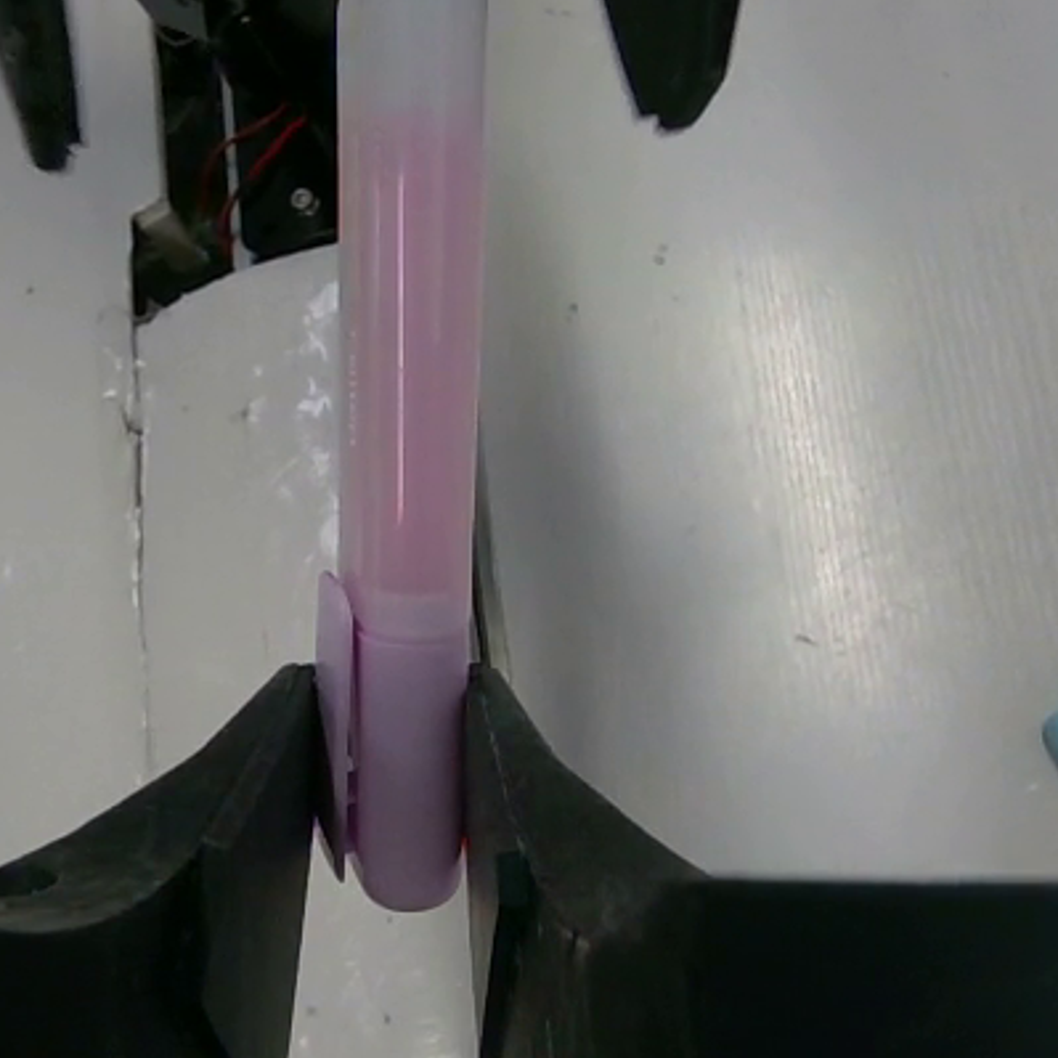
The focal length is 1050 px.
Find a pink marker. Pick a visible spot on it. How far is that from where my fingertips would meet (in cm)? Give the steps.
Where the fingertips would meet: pixel (391, 688), depth ≈ 14.9 cm
Pink marker: pixel (412, 11), depth ≈ 10.9 cm
Ahead = object depth - fingertip depth = 10.9 - 14.9 = -4.0 cm
Right of the fingertips ≈ 0.4 cm
Down from the fingertips ≈ -7.6 cm
Total distance = √(ahead² + right² + down²) = √((-4.0)² + 0.4² + (-7.6)²) = 8.6 cm
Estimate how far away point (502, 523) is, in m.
0.414
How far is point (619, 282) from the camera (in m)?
0.420
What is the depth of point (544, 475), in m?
0.412
